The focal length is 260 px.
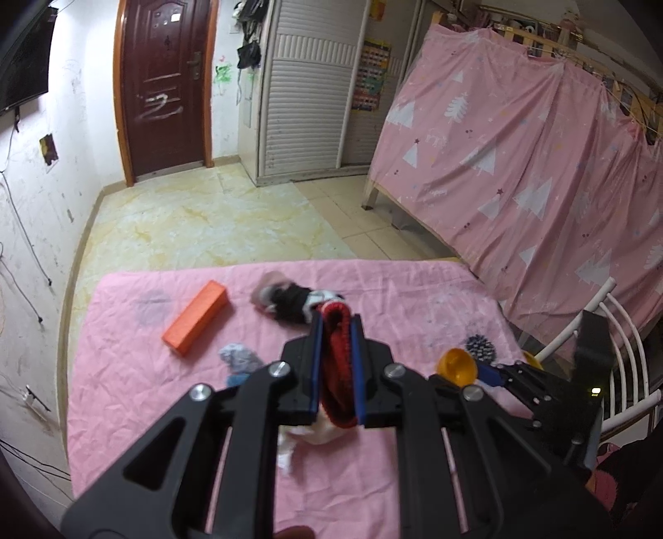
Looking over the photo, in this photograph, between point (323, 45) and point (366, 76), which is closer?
point (323, 45)

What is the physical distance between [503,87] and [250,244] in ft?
5.673

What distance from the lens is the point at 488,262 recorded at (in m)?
1.175

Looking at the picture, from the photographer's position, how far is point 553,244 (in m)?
0.885

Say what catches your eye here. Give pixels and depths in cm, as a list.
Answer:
- dark door (163, 89): 141.9 cm
- colourful poster (369, 76): 176.7 cm
- louvred wardrobe (308, 103): 167.8 cm

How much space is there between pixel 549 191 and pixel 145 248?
7.465 ft

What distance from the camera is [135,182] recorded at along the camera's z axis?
178.3cm

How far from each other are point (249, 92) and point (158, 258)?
1.366m

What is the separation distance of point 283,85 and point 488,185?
1492 millimetres

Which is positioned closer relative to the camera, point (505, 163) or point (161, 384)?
point (161, 384)

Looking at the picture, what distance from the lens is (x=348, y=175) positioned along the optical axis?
2374 millimetres

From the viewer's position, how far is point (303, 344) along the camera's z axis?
93mm

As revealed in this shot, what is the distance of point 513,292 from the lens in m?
1.067

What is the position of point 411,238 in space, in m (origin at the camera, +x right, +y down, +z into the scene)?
(0.544, -0.172, 1.766)

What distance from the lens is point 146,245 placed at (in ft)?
4.266

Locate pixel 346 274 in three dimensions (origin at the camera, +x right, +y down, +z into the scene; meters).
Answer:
(0.014, 0.016, 0.338)

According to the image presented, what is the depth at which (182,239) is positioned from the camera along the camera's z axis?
1402 millimetres

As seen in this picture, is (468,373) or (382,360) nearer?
(382,360)
